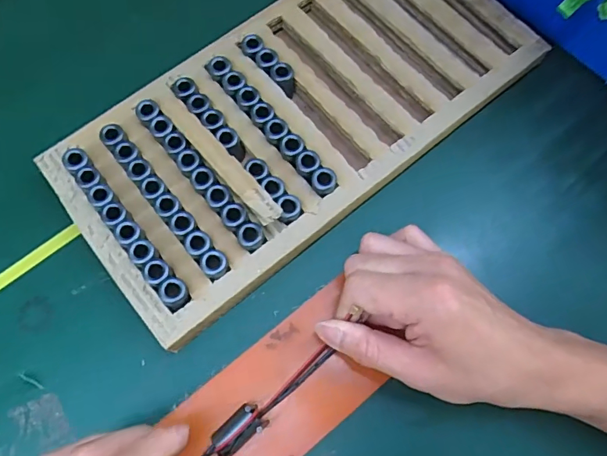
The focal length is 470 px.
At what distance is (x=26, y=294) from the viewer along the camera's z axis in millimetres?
335

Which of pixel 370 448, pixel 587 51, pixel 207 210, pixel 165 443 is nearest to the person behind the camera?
pixel 165 443

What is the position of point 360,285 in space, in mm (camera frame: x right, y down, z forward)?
(32, 33, 263)

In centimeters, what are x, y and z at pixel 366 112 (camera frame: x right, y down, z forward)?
(5.0, -9.1, 36.9)

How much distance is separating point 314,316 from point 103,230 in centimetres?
15.9

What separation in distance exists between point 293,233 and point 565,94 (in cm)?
24.7

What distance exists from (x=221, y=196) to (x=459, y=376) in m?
0.185

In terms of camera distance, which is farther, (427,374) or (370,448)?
(370,448)

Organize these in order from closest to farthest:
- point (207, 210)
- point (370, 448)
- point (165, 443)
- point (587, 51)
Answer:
point (165, 443)
point (370, 448)
point (207, 210)
point (587, 51)

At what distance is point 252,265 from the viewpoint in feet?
1.020

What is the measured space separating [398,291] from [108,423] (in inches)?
8.26

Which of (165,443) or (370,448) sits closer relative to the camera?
(165,443)

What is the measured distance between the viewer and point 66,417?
306 mm

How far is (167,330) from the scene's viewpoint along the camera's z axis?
0.976 feet

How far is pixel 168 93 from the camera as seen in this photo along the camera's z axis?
352 millimetres

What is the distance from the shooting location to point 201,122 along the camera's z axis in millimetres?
337

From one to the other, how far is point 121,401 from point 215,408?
69 millimetres

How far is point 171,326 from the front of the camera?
29.8 centimetres

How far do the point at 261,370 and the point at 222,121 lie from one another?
6.91 inches

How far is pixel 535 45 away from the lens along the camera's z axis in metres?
0.365

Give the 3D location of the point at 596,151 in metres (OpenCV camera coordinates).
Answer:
(0.225, -0.059, 0.359)

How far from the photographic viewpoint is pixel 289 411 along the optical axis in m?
0.296

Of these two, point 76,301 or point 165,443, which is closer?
point 165,443
